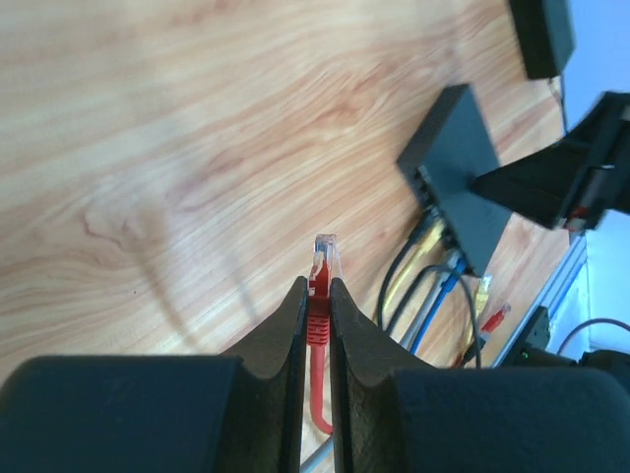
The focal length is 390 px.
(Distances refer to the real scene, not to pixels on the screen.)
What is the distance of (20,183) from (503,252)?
471mm

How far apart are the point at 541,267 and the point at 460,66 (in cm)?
34.8

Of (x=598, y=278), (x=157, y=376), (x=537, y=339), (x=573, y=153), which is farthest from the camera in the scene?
(x=598, y=278)

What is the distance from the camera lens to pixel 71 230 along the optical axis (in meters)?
0.170

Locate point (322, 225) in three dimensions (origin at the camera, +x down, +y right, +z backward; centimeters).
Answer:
(-1.0, 0.0, -26.9)

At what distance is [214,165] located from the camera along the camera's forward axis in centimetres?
21.1

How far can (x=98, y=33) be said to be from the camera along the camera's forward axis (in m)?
0.169

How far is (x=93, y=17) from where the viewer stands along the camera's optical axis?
166 mm

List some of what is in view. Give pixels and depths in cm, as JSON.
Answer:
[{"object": "red plug", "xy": [324, 251], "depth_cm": 15.2}, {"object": "switch", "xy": [458, 138], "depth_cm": 32.8}, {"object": "wooden table", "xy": [148, 148], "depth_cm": 18.8}]

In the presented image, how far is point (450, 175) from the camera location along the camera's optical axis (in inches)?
12.78

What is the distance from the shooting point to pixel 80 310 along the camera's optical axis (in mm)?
176

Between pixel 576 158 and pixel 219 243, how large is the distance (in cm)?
25.6

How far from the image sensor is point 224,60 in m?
0.209

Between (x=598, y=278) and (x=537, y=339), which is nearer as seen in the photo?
(x=537, y=339)

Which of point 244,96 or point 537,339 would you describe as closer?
point 244,96

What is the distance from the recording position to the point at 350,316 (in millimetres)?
106

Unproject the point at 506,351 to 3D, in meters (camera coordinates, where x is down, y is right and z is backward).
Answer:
(0.150, 0.247, -0.510)

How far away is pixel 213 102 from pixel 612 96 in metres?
0.255
